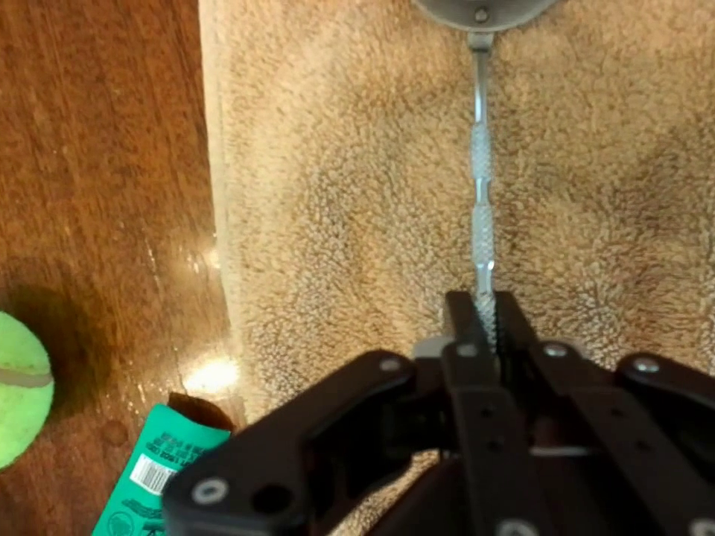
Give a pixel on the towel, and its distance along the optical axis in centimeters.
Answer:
(359, 187), 20.0 centimeters

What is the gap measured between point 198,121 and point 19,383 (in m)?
0.11

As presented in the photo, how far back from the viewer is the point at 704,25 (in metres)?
0.18

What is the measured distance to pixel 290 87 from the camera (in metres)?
0.20

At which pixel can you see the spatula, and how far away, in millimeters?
(481,156), 178 millimeters

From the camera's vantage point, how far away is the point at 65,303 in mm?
223

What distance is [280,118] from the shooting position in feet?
0.66

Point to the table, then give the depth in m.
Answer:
(61,164), 0.216 m

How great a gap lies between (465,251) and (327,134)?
0.217 feet

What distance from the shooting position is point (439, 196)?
0.650 ft

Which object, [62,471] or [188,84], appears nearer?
[188,84]

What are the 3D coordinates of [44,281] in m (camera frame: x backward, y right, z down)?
(-0.222, -0.125, 0.005)

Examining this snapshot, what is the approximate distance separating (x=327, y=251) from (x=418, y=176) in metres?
0.04

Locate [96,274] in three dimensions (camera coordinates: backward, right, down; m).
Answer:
(-0.220, -0.103, 0.003)

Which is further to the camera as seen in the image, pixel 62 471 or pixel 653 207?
pixel 62 471

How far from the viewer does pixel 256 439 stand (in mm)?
96

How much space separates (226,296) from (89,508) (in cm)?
10.9

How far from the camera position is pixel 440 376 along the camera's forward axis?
12.4 centimetres

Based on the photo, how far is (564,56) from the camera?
0.19 m
